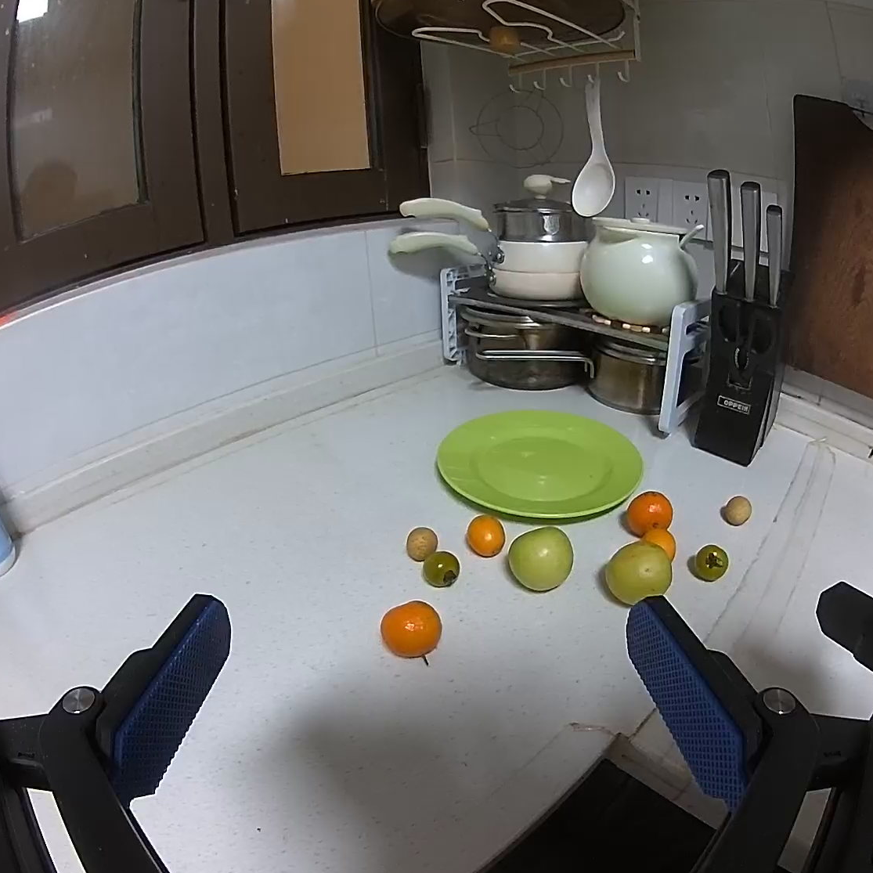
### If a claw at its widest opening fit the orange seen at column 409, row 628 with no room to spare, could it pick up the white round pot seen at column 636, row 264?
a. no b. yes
a

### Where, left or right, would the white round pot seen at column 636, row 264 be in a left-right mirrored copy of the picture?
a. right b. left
b

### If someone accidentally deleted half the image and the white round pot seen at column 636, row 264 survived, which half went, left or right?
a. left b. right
a

